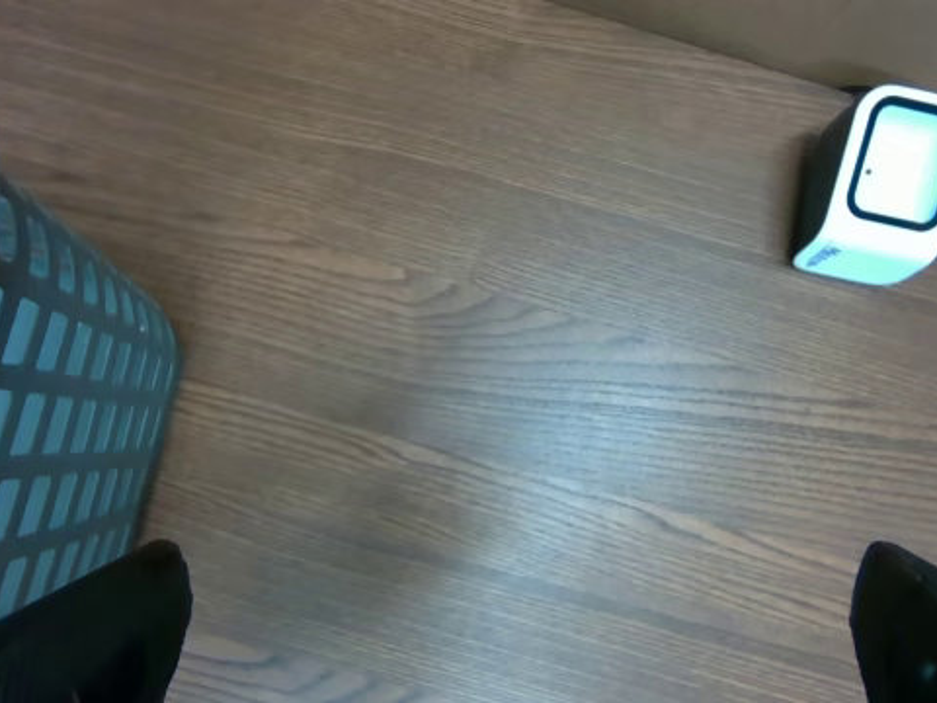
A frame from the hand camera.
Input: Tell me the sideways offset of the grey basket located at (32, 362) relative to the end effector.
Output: 7.6 in to the left.
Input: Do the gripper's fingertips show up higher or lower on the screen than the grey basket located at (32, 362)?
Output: Lower.
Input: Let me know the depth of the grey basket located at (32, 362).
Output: Around 10.0 in.
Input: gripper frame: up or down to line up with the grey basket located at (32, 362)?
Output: Down.
